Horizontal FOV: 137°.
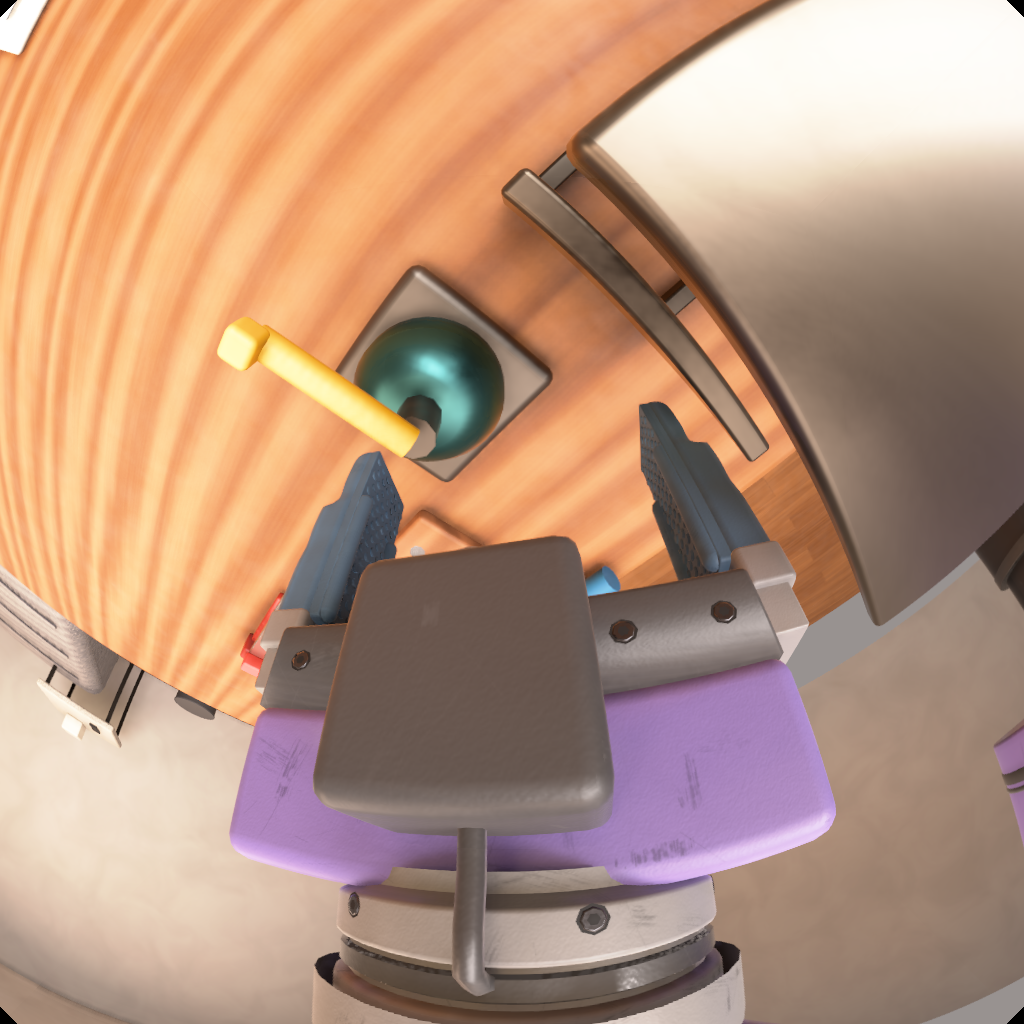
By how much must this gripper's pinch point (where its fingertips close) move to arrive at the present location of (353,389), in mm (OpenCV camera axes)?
(-71, -34, 21)

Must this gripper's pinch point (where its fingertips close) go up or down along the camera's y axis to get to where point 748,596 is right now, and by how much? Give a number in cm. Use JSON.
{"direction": "down", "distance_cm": 3.5}

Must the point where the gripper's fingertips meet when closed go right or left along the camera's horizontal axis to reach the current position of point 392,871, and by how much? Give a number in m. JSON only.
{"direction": "left", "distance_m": 0.017}

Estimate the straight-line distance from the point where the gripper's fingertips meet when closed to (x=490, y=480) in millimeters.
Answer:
156

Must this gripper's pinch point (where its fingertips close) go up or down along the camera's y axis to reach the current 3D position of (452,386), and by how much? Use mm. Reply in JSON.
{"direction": "up", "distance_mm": 44}

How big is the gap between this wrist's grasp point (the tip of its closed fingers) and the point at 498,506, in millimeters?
172

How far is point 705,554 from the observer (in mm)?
89

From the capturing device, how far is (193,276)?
197mm

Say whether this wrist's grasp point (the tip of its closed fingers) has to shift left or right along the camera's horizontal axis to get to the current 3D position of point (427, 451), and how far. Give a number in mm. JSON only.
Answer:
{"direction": "left", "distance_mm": 42}

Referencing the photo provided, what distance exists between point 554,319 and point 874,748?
126.48 inches

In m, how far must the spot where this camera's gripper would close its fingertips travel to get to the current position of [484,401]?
0.080

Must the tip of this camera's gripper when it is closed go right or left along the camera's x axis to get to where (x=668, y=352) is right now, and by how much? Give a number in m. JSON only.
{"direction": "right", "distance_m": 0.044}

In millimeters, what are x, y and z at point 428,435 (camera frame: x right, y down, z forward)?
(-40, -37, 202)

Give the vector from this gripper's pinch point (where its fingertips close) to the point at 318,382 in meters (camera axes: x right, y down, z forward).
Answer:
(-0.085, -0.036, 0.012)

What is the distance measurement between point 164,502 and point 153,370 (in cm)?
14.2

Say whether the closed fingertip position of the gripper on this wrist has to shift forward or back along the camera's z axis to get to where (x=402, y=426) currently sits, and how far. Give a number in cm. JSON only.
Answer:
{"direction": "forward", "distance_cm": 3.2}

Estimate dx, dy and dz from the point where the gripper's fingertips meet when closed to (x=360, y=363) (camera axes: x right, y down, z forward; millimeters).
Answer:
(-85, -63, 64)

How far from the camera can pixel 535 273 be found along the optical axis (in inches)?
8.57

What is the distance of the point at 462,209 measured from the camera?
192 millimetres

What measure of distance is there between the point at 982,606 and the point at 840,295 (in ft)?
11.349
